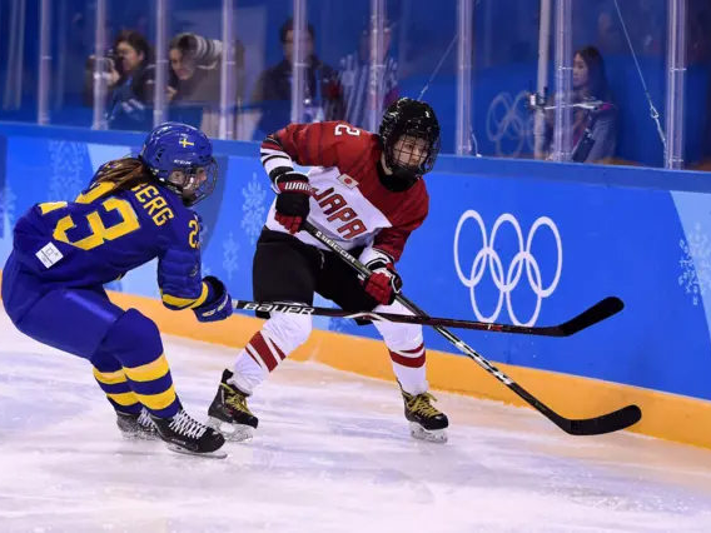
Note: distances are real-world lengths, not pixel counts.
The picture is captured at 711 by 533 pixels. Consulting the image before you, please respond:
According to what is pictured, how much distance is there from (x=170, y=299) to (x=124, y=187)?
0.31 m

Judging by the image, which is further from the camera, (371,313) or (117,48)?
(117,48)

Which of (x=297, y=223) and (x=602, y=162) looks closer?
(x=297, y=223)

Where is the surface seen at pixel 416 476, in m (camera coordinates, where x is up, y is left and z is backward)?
(-0.54, -0.16, -7.73)

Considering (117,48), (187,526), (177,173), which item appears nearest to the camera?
(187,526)

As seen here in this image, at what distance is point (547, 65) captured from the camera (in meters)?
10.4

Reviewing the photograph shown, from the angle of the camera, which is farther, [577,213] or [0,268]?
[0,268]

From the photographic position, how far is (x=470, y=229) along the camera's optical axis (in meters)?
10.4

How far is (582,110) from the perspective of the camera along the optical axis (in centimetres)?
1020

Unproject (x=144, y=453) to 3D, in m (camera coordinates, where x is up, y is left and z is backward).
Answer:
(-0.49, 0.55, -7.88)

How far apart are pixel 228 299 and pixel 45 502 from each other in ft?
4.30

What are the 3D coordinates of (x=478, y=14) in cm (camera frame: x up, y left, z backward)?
(92, -45, -1094)

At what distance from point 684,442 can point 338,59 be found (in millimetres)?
3840

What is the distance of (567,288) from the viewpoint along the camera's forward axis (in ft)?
31.7

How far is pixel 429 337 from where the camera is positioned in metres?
10.7

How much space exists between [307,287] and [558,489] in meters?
1.27

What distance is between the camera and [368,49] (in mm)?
11844

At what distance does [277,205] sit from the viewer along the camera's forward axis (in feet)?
27.0

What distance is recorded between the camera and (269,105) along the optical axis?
42.1ft

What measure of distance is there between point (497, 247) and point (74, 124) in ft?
16.3

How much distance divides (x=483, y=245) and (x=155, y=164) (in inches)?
111

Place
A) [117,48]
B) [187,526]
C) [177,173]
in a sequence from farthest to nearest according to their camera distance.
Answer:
[117,48] → [177,173] → [187,526]

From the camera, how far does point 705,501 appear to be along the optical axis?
737cm
